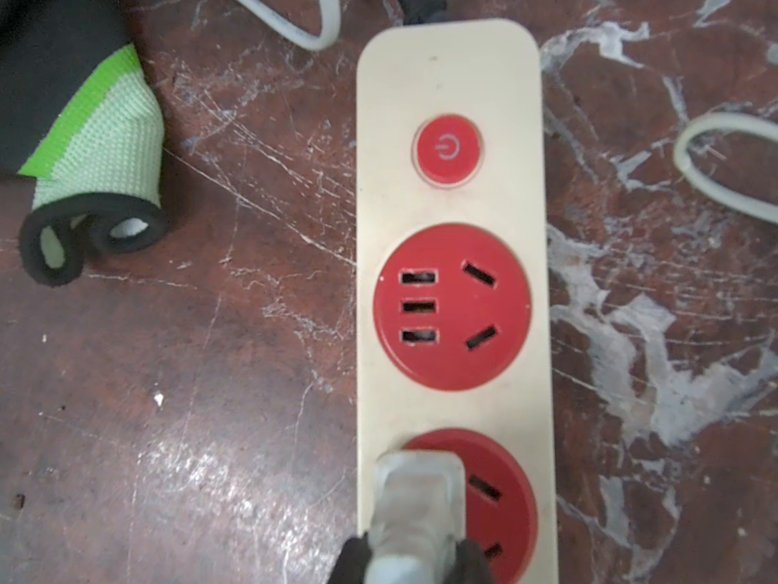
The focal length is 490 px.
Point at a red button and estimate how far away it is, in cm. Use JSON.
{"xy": [449, 139], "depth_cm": 11.8}
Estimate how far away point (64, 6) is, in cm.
15.3
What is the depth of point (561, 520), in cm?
13.5
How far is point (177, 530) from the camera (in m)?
0.148
